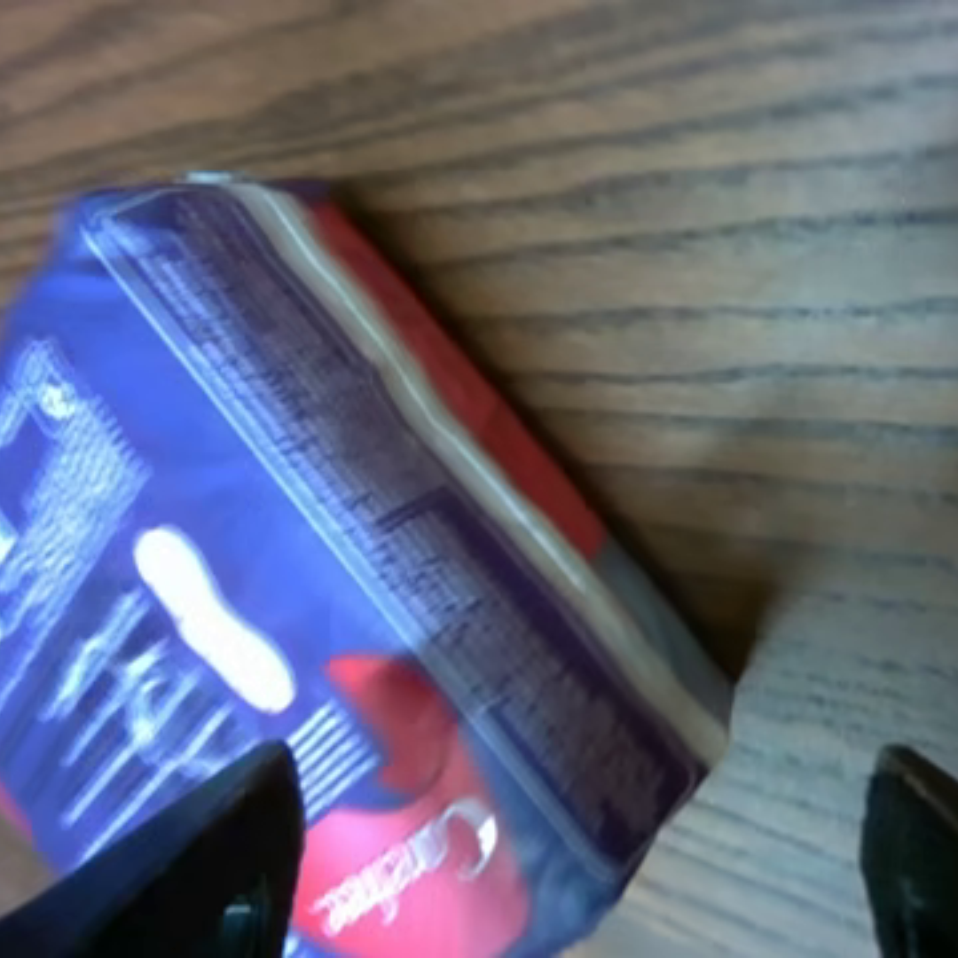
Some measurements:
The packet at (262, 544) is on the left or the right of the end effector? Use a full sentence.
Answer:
In this image, the packet at (262, 544) sits on the gripper's left.
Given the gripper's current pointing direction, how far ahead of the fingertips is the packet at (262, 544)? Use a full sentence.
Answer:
Ignoring sideways offset, the packet at (262, 544) is ahead of the fingertips along the gripper's axis by 1.0 in.
